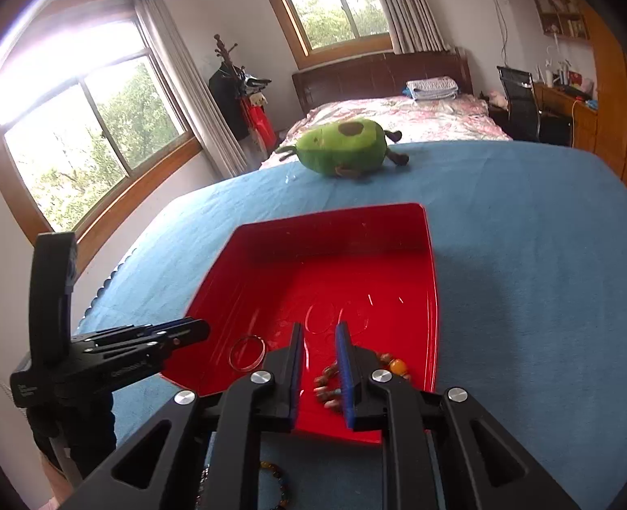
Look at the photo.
> Pixel (407, 315) vs pixel (229, 102): is the first one nearer the camera?
Yep.
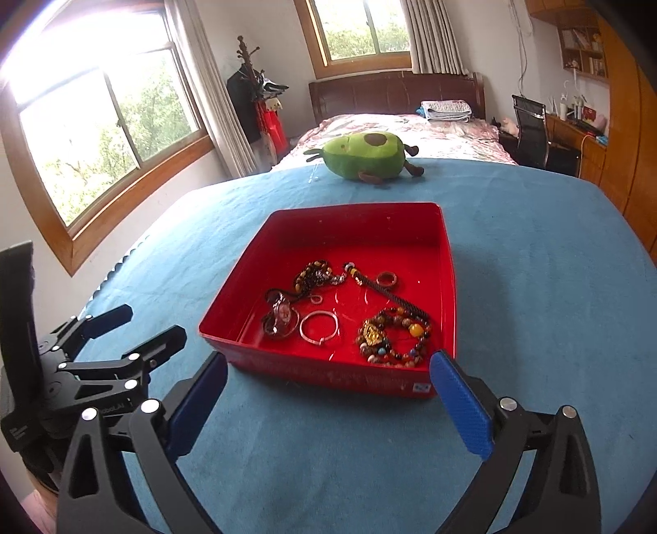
> Pixel (522, 204) vs pixel (143, 358): is the first one nearer the camera?
Nope.
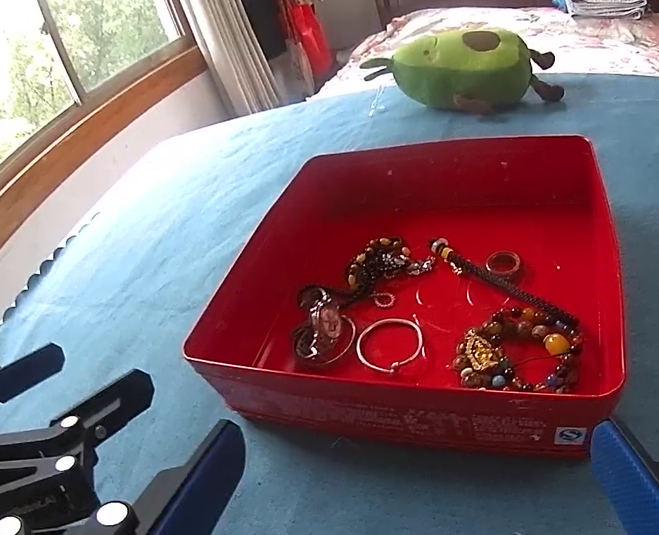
> Pixel (172, 115) vs pixel (160, 377): is the first one nearer the camera?
Nope.
